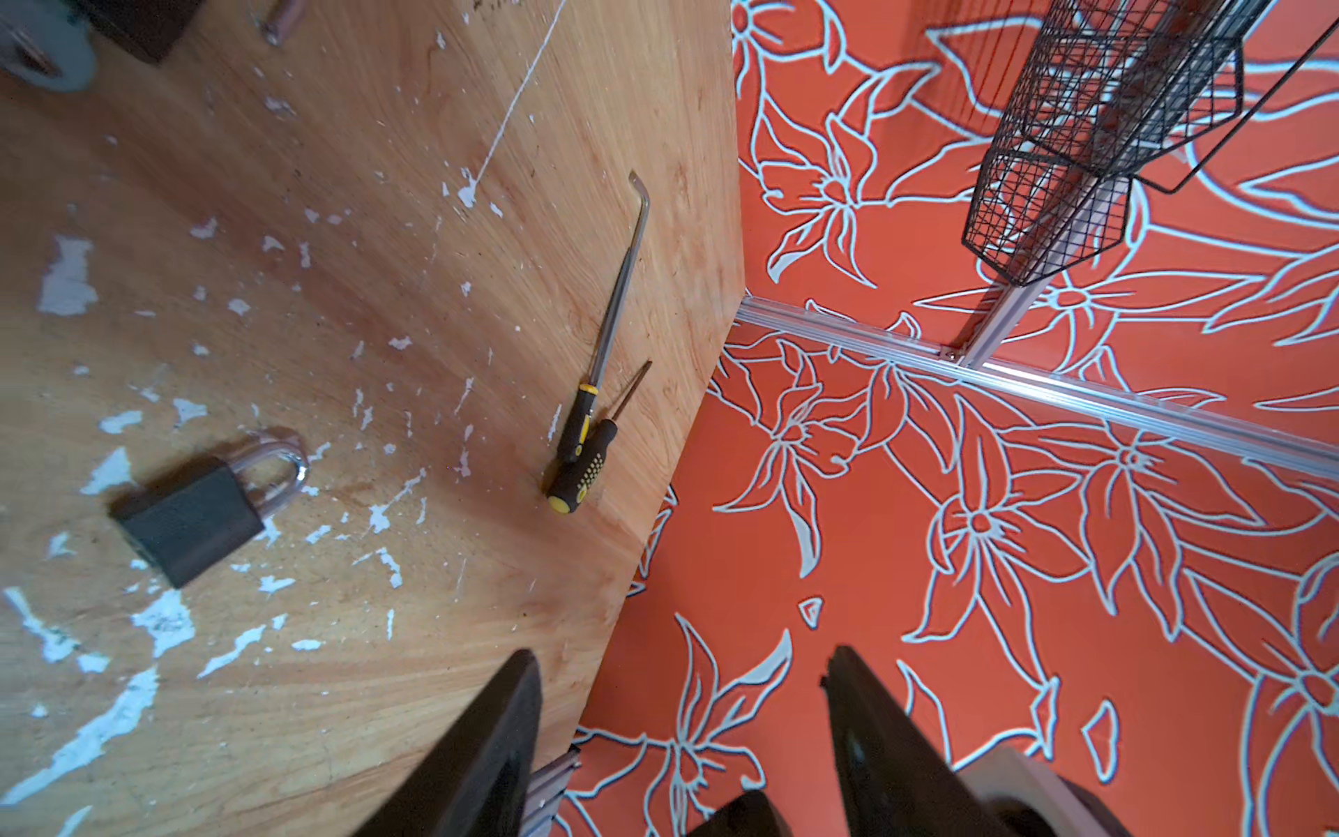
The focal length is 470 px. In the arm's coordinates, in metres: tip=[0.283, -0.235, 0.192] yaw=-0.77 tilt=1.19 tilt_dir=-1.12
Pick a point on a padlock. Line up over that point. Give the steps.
Padlock: pixel (192, 518)
Going straight down, the gripper lands at: (123, 407)
Gap right in the image ≈ -0.011 m, after correcting for the viewing angle (in raw pixels, the point is right of the landing spot)
Gap up in the image ≈ -0.034 m
Image right, in the arm's axes = (cos(yaw), sin(yaw)) = (cos(-0.77), sin(-0.77)) = (0.718, -0.696)
Image up, in the arm's axes = (-sin(yaw), cos(yaw)) = (0.696, 0.718)
Move = gap right * image right + gap up * image up = -0.011 * (0.718, -0.696) + (-0.034) * (0.696, 0.718) = (-0.032, -0.017) m
Target = tip + move = (0.283, -0.235) + (-0.032, -0.017) = (0.251, -0.252) m
Distance to move = sqrt((-0.032)^2 + (-0.017)^2) = 0.036 m
Lined up already (within 0.02 m)? 0.036 >= 0.02, so no
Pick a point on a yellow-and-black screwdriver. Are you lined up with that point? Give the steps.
Yellow-and-black screwdriver: pixel (574, 480)
Going straight down, the gripper lands at: (123, 407)
Gap right in the image ≈ 0.148 m
Gap up in the image ≈ -0.209 m
Image right, in the arm's axes = (cos(yaw), sin(yaw)) = (cos(-0.77), sin(-0.77)) = (0.718, -0.696)
Image up, in the arm's axes = (-sin(yaw), cos(yaw)) = (0.696, 0.718)
Move = gap right * image right + gap up * image up = 0.148 * (0.718, -0.696) + (-0.209) * (0.696, 0.718) = (-0.039, -0.253) m
Target = tip + move = (0.283, -0.235) + (-0.039, -0.253) = (0.244, -0.488) m
Distance to move = sqrt((-0.039)^2 + (-0.253)^2) = 0.256 m
Lined up (within 0.02 m)? 0.256 >= 0.02, so no
